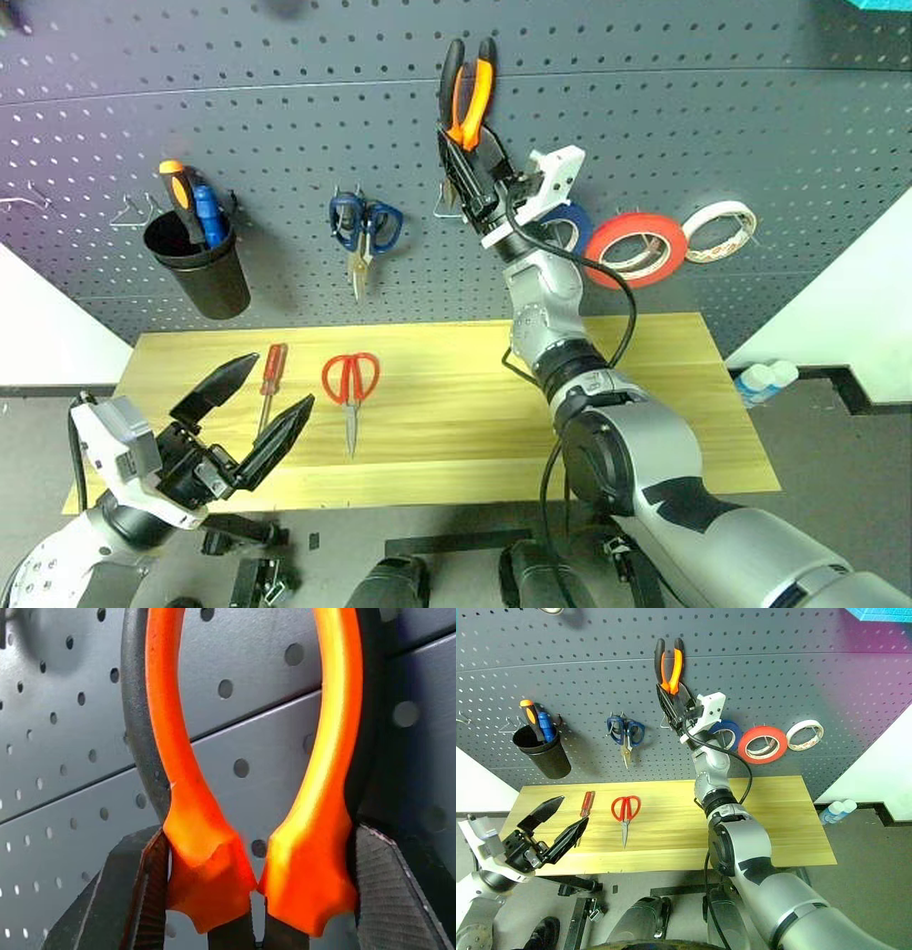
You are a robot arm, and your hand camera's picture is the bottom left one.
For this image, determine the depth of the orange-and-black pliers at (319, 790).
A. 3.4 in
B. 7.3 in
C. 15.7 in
A
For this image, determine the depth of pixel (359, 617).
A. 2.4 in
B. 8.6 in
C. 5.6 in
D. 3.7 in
D
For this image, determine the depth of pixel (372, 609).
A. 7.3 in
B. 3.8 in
B
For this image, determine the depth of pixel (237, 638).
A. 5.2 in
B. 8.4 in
A
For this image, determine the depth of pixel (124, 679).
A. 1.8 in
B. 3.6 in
B
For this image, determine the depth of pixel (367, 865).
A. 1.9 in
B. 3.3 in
B
